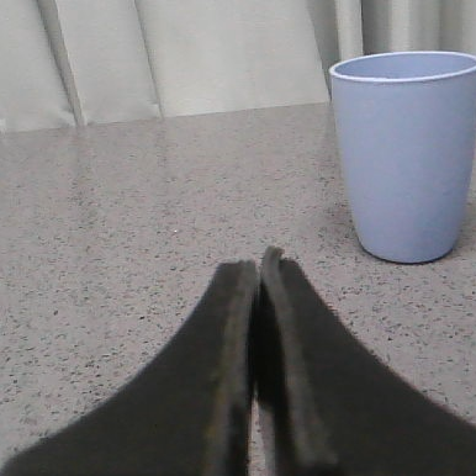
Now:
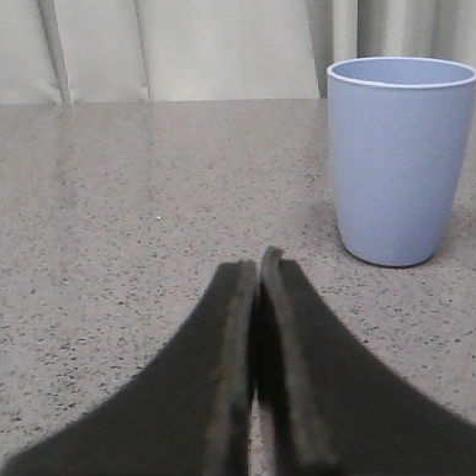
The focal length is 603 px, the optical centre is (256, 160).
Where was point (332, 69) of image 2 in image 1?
[334, 69]
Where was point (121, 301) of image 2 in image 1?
[142, 316]
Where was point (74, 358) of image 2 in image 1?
[99, 375]
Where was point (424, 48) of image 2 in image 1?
[431, 44]
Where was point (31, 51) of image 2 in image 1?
[42, 77]
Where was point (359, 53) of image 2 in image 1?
[364, 52]
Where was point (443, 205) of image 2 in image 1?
[458, 197]
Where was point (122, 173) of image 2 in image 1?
[138, 190]
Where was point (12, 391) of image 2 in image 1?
[40, 411]
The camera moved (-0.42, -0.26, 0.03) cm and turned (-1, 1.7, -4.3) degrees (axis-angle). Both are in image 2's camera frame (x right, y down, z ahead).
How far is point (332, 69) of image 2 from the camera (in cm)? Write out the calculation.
Same point in image 1: (334, 69)
Lens distortion: small
With the camera's turn undone = (334, 69) rotated by (1, -1.7, 4.3) degrees = (323, 64)
Disparity in x = 323 - 332 = -9 px, too small to triangulate
Depth ≈ 33.4 cm
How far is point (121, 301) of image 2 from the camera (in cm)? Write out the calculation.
Same point in image 1: (142, 316)
Lens distortion: small
With the camera's turn undone = (142, 316) rotated by (1, -1.7, 4.3) degrees = (113, 296)
Disparity in x = 113 - 121 = -8 px, too small to triangulate
Depth ≈ 30.5 cm
